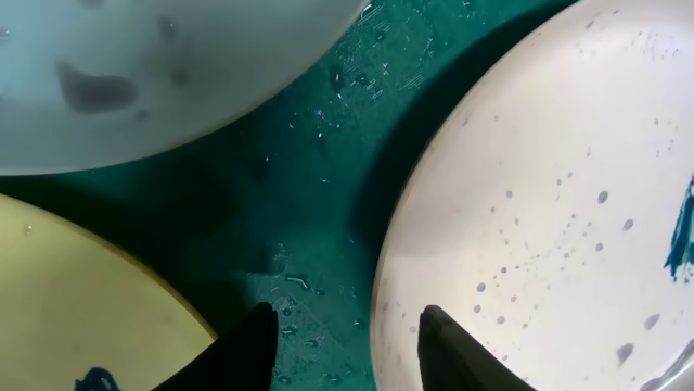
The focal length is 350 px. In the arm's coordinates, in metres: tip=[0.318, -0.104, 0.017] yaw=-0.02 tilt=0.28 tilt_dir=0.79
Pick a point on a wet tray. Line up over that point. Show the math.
Wet tray: pixel (315, 196)
Where the gripper would land: (333, 283)
Error right in the image ≈ -0.006 m
Error up in the image ≈ 0.030 m
Image right, in the arm's axes = (cos(yaw), sin(yaw)) = (cos(-0.02), sin(-0.02)) = (1.000, -0.020)
Image up, in the arm's axes = (-sin(yaw), cos(yaw)) = (0.020, 1.000)
Move = error right × image right + error up × image up = -0.006 × (1.000, -0.020) + 0.030 × (0.020, 1.000) = (-0.005, 0.030) m
Goal = tip + move = (0.318, -0.104) + (-0.005, 0.030) = (0.313, -0.074) m
Length of the move = √((-0.005)² + 0.030²) = 0.030 m
Lined up already (within 0.02 m)? 0.030 ≥ 0.02, so no
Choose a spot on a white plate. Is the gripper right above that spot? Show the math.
White plate: pixel (542, 206)
Where the gripper would land: (333, 283)
Error right in the image ≈ 0.073 m
Error up in the image ≈ 0.022 m
Image right, in the arm's axes = (cos(yaw), sin(yaw)) = (cos(-0.02), sin(-0.02)) = (1.000, -0.020)
Image up, in the arm's axes = (-sin(yaw), cos(yaw)) = (0.020, 1.000)
Move = error right × image right + error up × image up = 0.073 × (1.000, -0.020) + 0.022 × (0.020, 1.000) = (0.073, 0.021) m
Goal = tip + move = (0.318, -0.104) + (0.073, 0.021) = (0.391, -0.083) m
Length of the move = √(0.073² + 0.021²) = 0.076 m
Lined up (within 0.02 m)? 0.076 ≥ 0.02, so no
